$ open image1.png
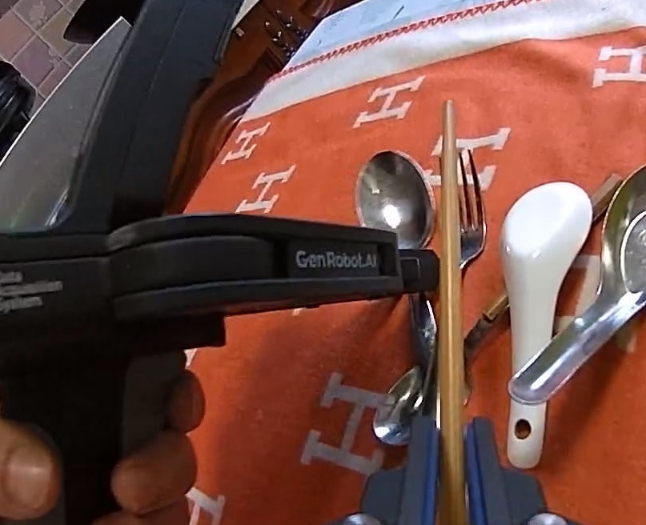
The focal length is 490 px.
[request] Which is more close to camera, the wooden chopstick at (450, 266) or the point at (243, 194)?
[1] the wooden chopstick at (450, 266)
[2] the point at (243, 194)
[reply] 1
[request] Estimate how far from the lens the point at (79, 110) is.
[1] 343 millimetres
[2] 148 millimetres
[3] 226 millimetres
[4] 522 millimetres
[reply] 4
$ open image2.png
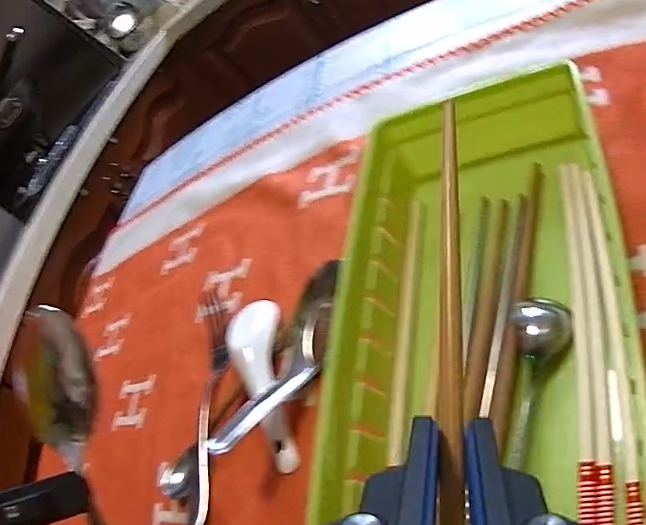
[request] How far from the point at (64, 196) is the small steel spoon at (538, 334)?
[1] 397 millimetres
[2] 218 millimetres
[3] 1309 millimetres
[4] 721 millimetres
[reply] 4
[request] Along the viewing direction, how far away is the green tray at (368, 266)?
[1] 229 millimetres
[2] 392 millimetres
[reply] 1
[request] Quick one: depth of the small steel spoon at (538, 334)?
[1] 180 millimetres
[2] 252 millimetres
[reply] 1
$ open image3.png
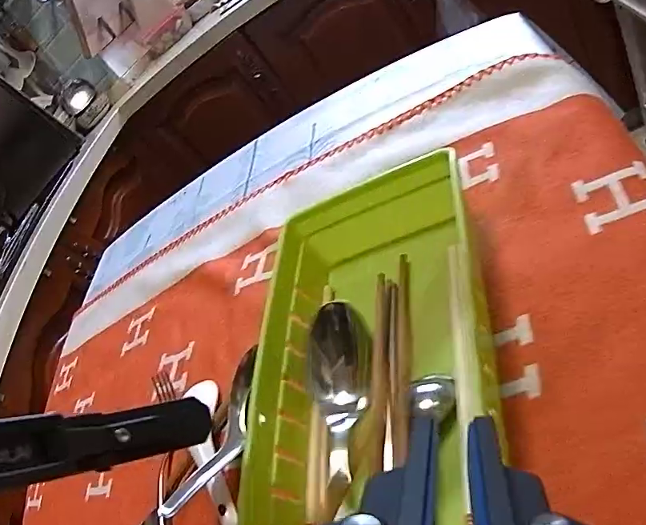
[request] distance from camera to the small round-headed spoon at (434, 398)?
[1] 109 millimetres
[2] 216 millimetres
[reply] 2
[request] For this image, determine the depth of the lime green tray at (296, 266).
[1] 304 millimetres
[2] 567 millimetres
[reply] 1
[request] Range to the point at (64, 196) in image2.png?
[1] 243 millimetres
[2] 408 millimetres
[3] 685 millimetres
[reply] 3
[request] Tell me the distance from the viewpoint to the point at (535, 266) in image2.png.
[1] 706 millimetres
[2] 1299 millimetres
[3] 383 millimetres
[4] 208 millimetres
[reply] 4
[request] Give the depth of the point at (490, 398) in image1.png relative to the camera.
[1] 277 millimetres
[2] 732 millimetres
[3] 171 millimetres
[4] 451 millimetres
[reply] 3
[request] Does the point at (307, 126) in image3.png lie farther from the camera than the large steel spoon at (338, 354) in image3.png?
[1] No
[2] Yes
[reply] 2
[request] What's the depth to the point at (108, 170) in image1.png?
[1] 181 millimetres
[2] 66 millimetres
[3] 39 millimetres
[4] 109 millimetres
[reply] 4
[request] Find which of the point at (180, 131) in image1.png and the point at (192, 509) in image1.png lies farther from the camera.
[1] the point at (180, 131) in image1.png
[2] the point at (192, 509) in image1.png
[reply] 2
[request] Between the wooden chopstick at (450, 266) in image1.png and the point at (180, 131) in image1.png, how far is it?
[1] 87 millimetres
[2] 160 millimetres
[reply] 1
